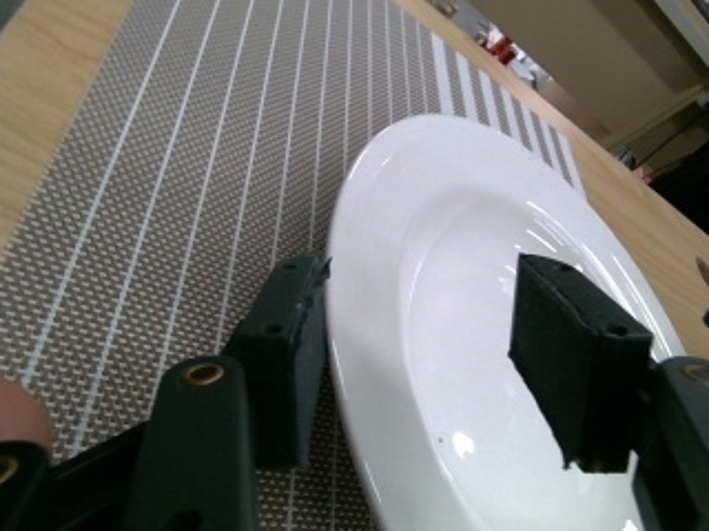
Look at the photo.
is the spot at (408, 96) more distant from the lens than the spot at (588, 109)
Write 1 for yes and 0 for no. 0
What is the depth value of the spot at (384, 479)? In camera coordinates, the spot at (384, 479) has a depth of 10.7 cm.
depth check: the spot at (271, 315) beyond the spot at (264, 244)? Write 1 for yes and 0 for no. 0
